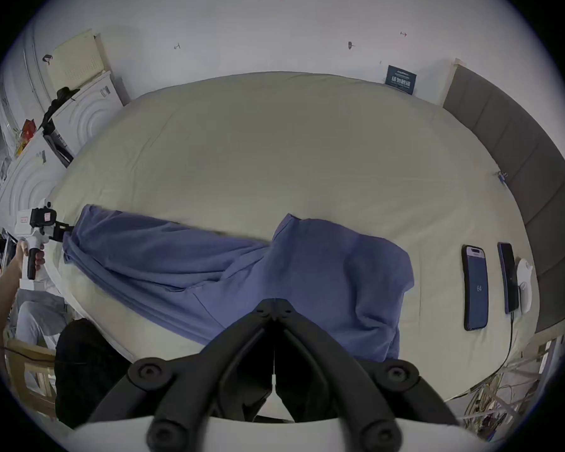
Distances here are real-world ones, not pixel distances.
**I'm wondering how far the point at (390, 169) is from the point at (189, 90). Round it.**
0.93m

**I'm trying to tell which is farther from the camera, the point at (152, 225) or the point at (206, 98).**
The point at (206, 98)

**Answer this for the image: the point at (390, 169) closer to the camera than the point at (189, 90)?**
Yes

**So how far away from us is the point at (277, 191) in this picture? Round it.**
0.27m

